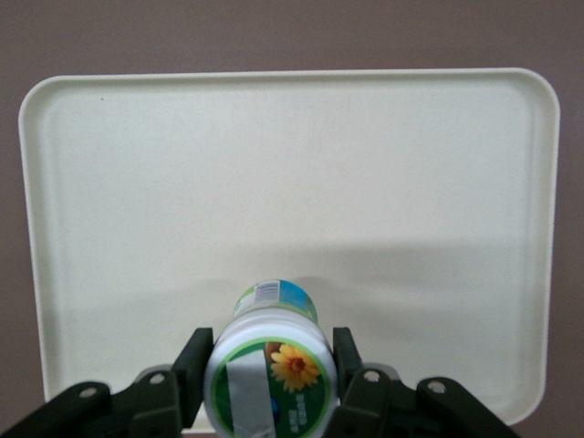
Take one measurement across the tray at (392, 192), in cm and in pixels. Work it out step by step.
Physical size ≈ 39.0 cm
Opposite edges: (29, 220), (551, 247)
Size in the image = √((551 - 29)² + (247 - 220)²) = 523 px
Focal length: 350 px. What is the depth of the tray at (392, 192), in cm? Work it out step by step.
Distance from the camera = focal length · physical size / size in the image = 350 · 39.0 / 523 = 26.1 cm
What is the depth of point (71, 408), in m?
0.092
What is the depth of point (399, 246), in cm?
26.7
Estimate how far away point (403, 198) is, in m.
0.264
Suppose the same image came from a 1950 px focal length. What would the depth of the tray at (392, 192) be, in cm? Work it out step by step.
Distance from the camera = focal length · physical size / size in the image = 1950 · 39.0 / 523 = 145.4 cm
